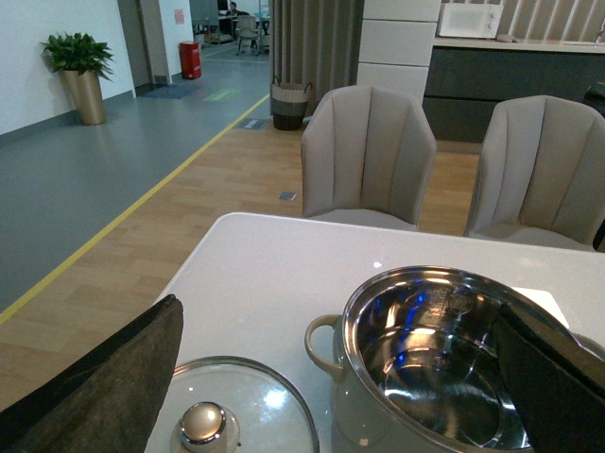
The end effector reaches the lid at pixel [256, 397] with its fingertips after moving 6.5cm left, 34.2cm down and 22.4cm forward.
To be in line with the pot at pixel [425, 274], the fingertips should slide 14.1cm right.
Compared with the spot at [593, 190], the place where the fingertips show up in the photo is lower.
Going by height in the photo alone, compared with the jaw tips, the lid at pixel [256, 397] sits lower.
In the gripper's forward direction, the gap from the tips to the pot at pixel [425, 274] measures 29.0cm.
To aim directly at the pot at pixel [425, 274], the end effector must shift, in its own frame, down.
